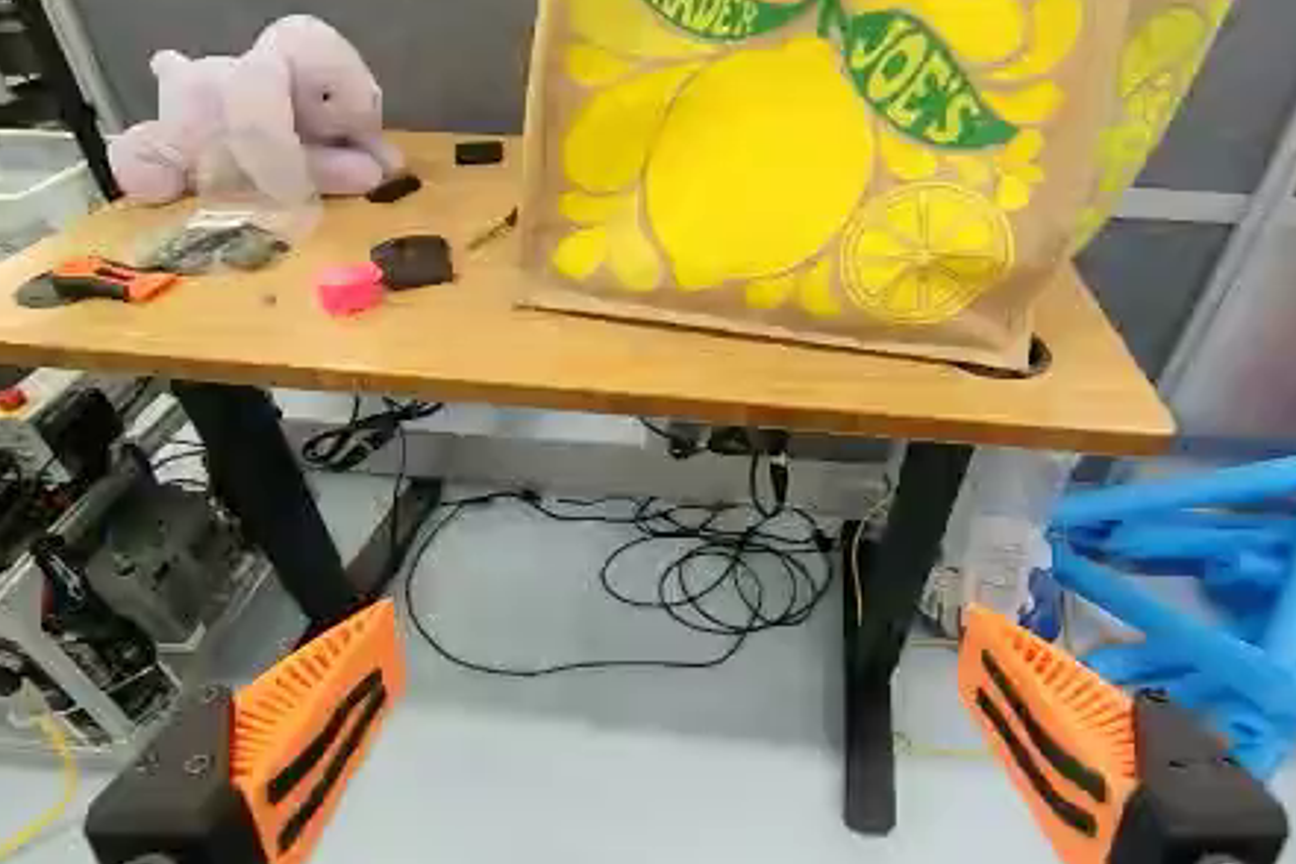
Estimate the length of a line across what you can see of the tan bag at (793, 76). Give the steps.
Real span ≈ 39.3 cm
Edges: (533, 51), (1115, 109)
Span in pixels = √((1115 − 533)² + (109 − 51)²) = 585 px
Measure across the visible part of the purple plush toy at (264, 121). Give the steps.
Real span ≈ 29.0 cm
Edges: (114, 163), (377, 90)
Span in pixels = √((377 − 114)² + (163 − 90)²) = 273 px
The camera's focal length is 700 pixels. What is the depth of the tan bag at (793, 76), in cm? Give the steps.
Distance = focal length × real span / span in pixels = 700 × 39.3 / 585 = 47.0 cm
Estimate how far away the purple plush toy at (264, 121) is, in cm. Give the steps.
Distance = focal length × real span / span in pixels = 700 × 29.0 / 273 = 74.4 cm
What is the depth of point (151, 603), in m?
0.956
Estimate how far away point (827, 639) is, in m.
1.173
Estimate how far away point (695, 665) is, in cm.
113.1
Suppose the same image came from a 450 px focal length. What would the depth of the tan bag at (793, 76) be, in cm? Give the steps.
Distance = focal length × real span / span in pixels = 450 × 39.3 / 585 = 30.2 cm
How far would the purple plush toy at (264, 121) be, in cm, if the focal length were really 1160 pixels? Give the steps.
Distance = focal length × real span / span in pixels = 1160 × 29.0 / 273 = 123.2 cm
